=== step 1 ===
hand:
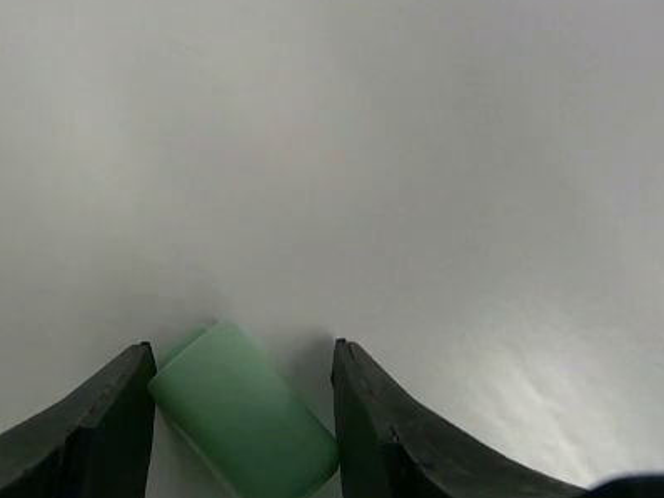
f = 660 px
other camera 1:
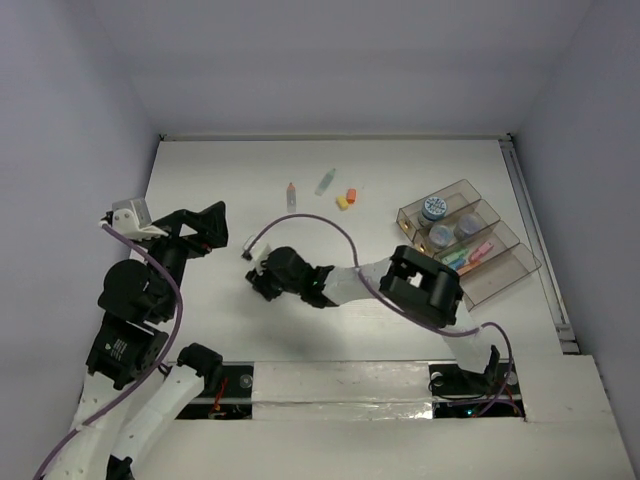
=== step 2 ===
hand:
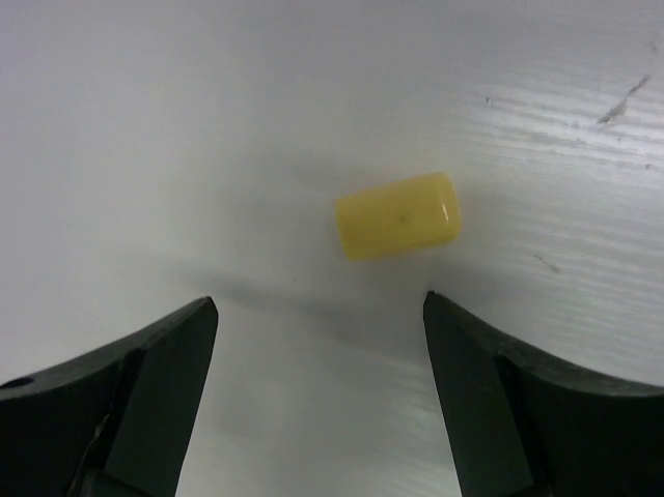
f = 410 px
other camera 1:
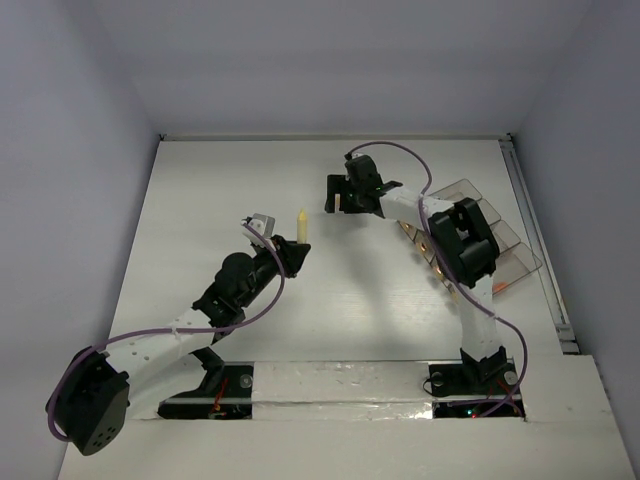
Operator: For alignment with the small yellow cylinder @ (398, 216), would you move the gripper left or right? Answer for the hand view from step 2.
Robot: right
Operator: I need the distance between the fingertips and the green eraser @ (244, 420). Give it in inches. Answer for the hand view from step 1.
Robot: 0.9
